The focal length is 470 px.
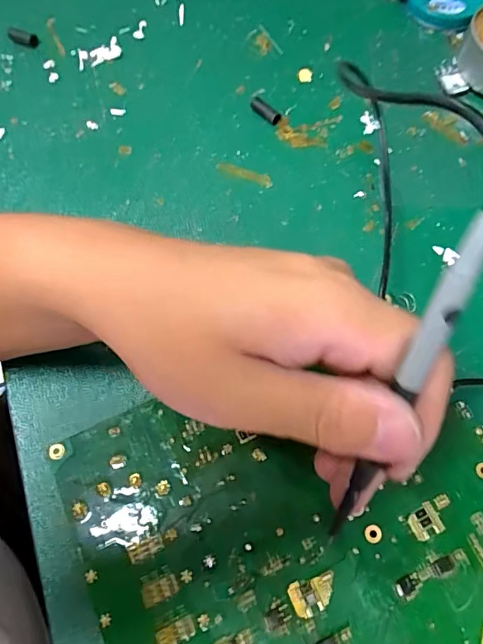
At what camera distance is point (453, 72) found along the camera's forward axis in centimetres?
34.0

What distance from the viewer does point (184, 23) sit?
0.38 metres

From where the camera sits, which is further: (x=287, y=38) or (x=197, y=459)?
(x=287, y=38)

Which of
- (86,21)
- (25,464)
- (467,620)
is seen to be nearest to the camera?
(467,620)

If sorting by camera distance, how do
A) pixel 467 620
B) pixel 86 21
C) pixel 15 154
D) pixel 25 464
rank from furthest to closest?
pixel 86 21
pixel 15 154
pixel 25 464
pixel 467 620

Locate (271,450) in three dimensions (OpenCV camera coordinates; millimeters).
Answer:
(16, 64, 230)

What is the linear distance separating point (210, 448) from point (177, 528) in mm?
38

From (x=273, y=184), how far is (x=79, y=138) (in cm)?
13.8

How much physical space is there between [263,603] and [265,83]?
331 millimetres

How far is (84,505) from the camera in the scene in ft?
0.74

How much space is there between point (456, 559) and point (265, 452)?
0.10 meters

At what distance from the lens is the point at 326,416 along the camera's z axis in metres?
0.14

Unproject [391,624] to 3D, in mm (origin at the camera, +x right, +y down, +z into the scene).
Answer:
(65, 130, 191)

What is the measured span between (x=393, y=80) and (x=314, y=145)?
3.33 inches

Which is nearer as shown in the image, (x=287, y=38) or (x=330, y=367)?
(x=330, y=367)

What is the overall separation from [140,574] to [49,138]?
0.29 meters

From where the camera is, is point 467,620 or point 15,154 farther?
point 15,154

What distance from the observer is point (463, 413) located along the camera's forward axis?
0.23 metres

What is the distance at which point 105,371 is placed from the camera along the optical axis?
28.6 centimetres

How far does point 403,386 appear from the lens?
144mm

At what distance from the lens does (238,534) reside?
214 millimetres

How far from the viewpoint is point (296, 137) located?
1.092 ft

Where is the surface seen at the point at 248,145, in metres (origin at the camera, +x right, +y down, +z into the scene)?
(0.007, -0.121, 0.332)
